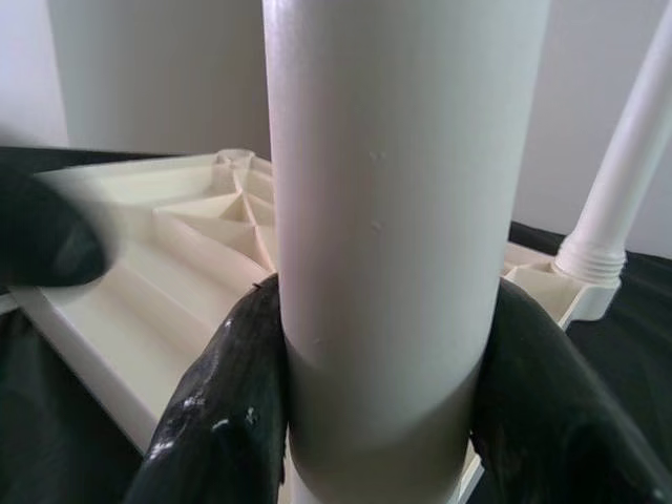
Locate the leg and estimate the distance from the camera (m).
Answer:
(399, 210), 0.055 m

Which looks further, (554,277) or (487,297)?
(554,277)

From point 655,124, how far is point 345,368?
34.8 cm

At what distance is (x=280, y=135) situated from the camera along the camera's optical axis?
0.061 meters

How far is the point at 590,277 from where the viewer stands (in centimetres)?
34.1

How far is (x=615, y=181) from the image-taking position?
323 mm

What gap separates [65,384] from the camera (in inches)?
9.38

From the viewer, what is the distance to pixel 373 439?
0.067 metres

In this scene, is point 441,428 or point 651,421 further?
point 651,421

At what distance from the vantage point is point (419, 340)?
60 millimetres

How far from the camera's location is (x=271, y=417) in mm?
61

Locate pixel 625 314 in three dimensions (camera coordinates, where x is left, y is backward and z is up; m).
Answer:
(-0.272, -0.395, -0.064)

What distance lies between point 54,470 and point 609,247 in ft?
1.260

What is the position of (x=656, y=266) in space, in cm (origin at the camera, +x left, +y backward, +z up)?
(-37.0, -48.5, -2.3)

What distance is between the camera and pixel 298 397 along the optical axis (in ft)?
0.231

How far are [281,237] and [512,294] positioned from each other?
0.040 meters

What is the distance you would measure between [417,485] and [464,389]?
0.065 ft

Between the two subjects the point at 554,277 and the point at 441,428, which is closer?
the point at 441,428
